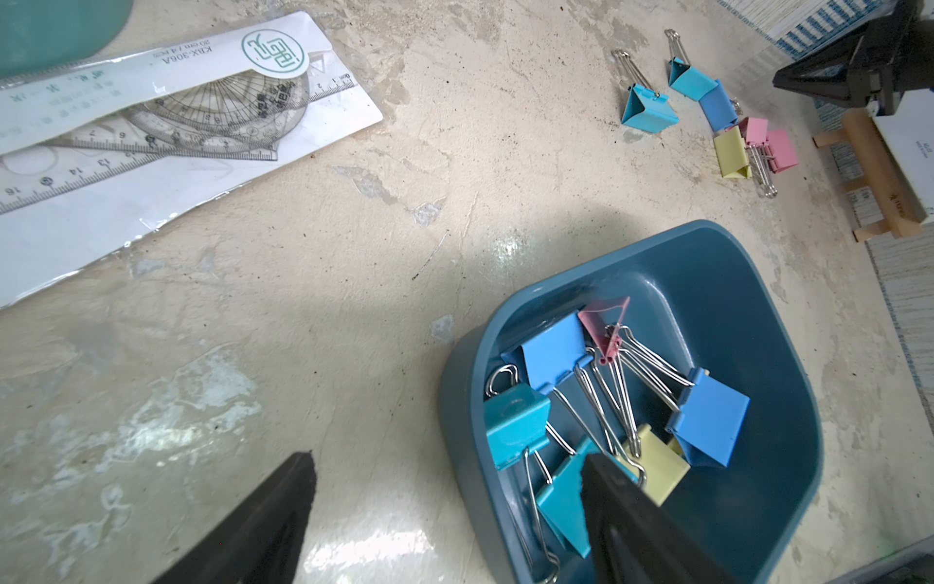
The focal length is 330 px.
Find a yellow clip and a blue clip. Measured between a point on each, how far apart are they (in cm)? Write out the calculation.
Yellow clip: pixel (666, 467), depth ≈ 20.5 cm
Blue clip: pixel (718, 108), depth ≈ 37.5 cm
Offset across the image ≈ 34.2 cm
Depth offset = 37.5 − 20.5 = 17.0 cm
Total distance = √(offset across the image² + depth offset²) = √(34.2² + 17.0²) = 38.2 cm
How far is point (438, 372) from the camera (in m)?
0.178
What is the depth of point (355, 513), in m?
0.146
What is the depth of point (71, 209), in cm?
12.7
